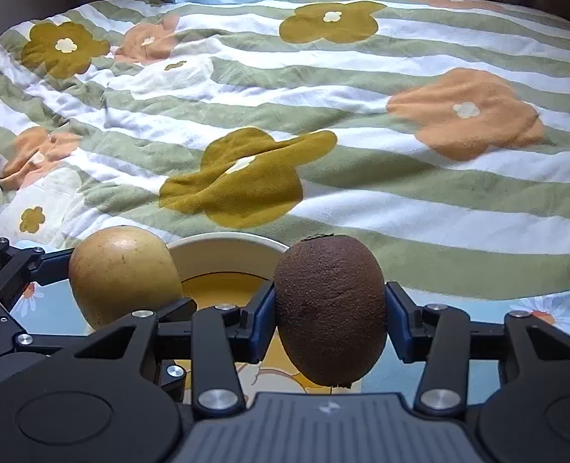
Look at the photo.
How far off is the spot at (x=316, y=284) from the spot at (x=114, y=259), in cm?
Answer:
~11.2 centimetres
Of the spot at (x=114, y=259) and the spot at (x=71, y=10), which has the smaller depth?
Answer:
The spot at (x=114, y=259)
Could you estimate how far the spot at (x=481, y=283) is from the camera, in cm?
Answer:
~41.9 centimetres
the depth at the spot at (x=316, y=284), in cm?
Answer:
~12.8 centimetres
